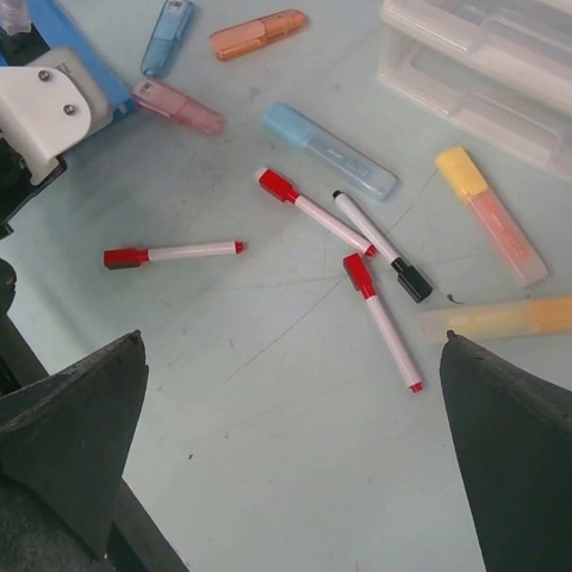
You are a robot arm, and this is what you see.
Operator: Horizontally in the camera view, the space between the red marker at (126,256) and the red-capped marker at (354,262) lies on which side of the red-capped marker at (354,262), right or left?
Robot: left
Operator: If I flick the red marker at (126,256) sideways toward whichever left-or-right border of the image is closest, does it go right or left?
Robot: left
